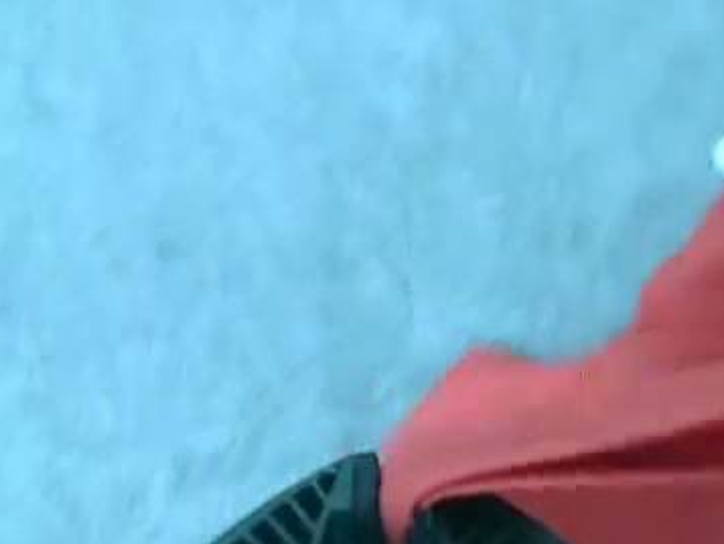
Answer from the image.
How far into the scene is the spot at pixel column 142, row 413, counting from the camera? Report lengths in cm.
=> Around 38.7 centimeters.
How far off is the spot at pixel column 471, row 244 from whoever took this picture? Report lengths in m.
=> 0.372 meters or so.
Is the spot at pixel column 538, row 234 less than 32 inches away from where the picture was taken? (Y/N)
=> Y
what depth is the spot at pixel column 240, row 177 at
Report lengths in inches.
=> I'd estimate 16.4 inches.
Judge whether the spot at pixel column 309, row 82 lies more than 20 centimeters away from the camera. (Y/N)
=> Y
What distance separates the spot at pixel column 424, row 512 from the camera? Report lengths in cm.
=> 11.8 centimeters from the camera.
